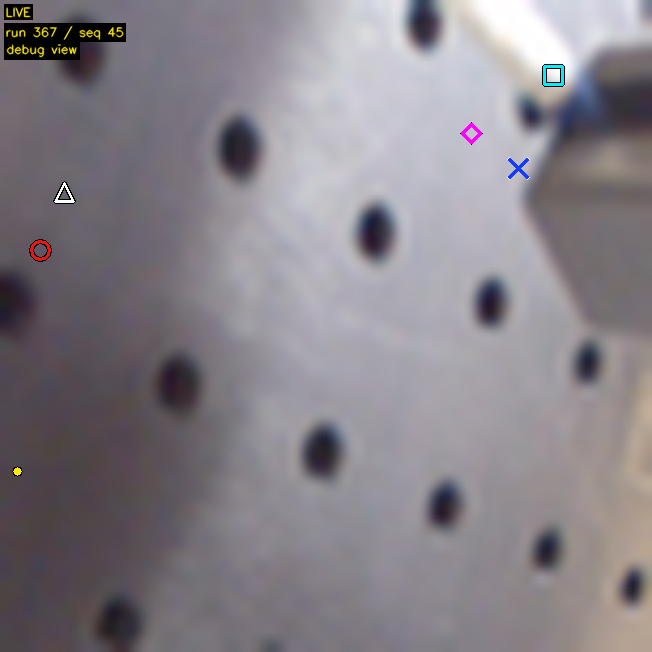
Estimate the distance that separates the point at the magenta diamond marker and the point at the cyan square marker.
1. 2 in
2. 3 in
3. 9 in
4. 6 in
1
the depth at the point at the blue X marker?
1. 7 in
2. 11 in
1
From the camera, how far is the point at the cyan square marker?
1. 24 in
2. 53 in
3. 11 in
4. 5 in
4
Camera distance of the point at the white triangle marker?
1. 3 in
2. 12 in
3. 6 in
3
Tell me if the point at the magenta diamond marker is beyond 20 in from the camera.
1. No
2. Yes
1
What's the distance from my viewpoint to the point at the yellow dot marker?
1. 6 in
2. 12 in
1
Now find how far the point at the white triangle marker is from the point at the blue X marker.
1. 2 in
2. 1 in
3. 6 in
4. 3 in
4
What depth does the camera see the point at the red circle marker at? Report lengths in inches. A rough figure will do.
6 in
